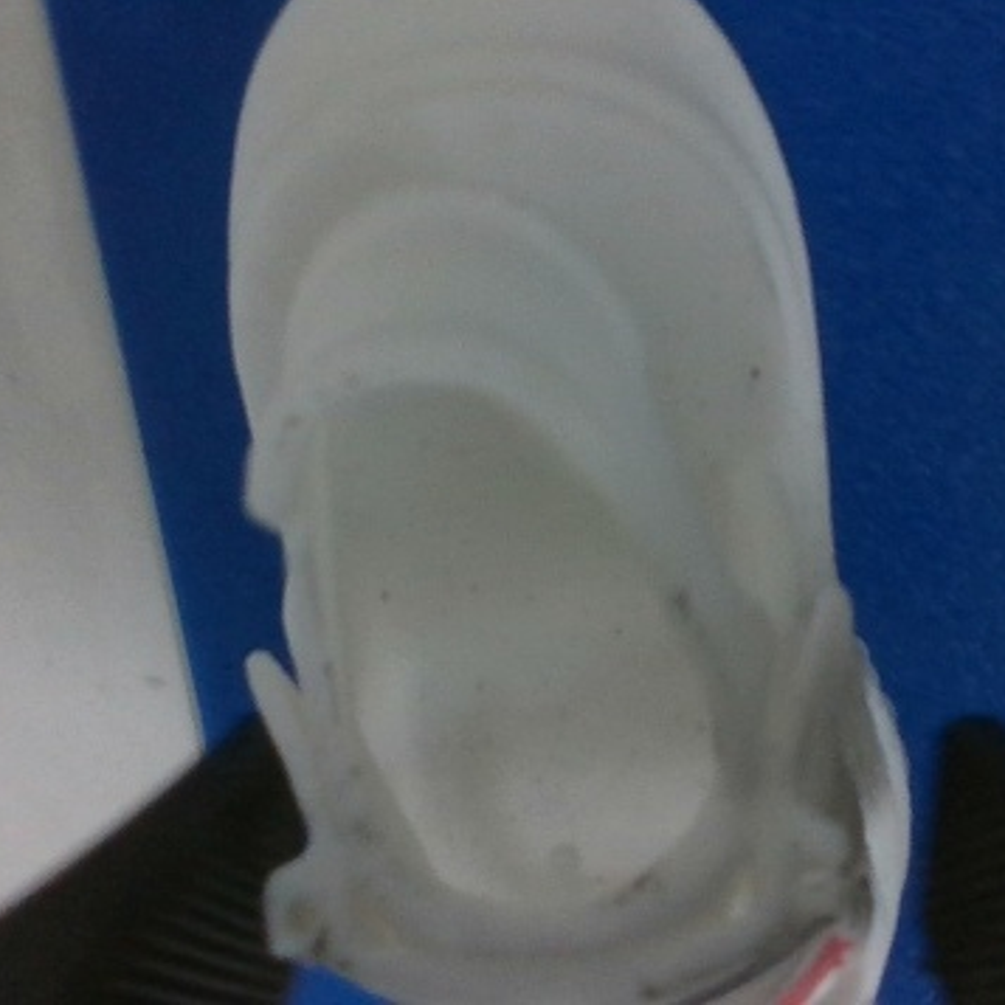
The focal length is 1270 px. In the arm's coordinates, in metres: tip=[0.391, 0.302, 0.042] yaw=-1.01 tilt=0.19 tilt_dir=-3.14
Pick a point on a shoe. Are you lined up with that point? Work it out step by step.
Shoe: pixel (516, 558)
Going straight down, the gripper lands at: (620, 731)
Error right in the picture ≈ -0.011 m
Error up in the picture ≈ 0.016 m
Picture right, in the arm's axes = (cos(yaw), sin(yaw)) = (cos(-1.01), sin(-1.01)) = (0.532, -0.847)
Picture up, in the arm's axes = (-sin(yaw), cos(yaw)) = (0.847, 0.532)
Move = error right × picture right + error up × picture up = -0.011 × (0.532, -0.847) + 0.016 × (0.847, 0.532) = (0.008, 0.018) m
Goal = tip + move = (0.391, 0.302) + (0.008, 0.018) = (0.399, 0.320) m
Length of the move = √(0.008² + 0.018²) = 0.01970 m
Lined up (within 0.02 m)? 0.01970 < 0.02, so yes
